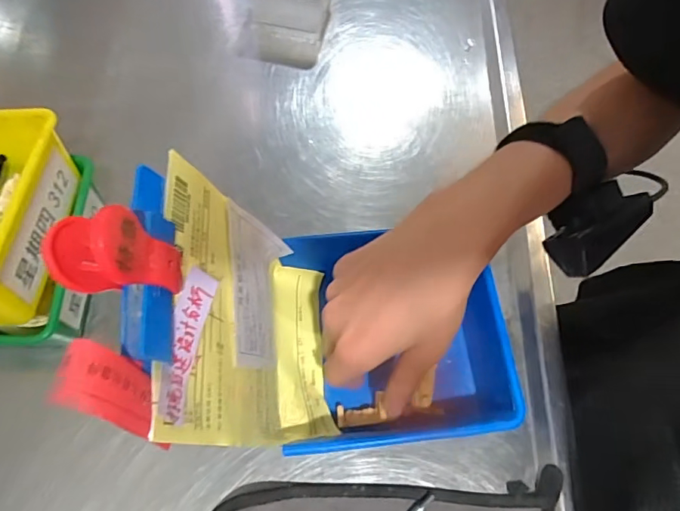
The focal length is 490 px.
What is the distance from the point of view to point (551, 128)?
0.301m

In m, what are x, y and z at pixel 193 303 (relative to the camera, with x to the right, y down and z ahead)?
(-0.073, 0.024, 0.244)

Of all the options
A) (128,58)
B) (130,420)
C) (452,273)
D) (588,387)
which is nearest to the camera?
(130,420)

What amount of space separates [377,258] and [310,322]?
0.130 m

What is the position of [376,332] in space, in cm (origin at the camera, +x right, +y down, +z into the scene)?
(2.2, 4.6, 28.8)

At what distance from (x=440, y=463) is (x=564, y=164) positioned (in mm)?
239

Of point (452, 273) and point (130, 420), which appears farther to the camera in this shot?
point (452, 273)

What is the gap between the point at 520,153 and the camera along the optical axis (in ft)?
0.986

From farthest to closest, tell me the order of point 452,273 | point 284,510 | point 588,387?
point 588,387 → point 284,510 → point 452,273

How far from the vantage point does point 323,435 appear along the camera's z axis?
35.7 cm

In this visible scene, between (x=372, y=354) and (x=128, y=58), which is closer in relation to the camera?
(x=372, y=354)

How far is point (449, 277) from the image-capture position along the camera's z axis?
279 millimetres

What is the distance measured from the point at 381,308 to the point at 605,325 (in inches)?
8.41

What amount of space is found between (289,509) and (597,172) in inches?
12.30

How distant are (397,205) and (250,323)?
0.212 m

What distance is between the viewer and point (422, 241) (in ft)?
0.936

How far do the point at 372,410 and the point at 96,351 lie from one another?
0.237m

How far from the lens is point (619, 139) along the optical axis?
33.8cm

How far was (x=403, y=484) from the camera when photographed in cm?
36.7

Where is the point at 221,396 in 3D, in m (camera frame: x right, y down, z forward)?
(-0.062, 0.074, 0.254)

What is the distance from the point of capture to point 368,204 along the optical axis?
18.17 inches

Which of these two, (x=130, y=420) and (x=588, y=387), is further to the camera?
(x=588, y=387)

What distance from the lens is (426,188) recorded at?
47.4 cm
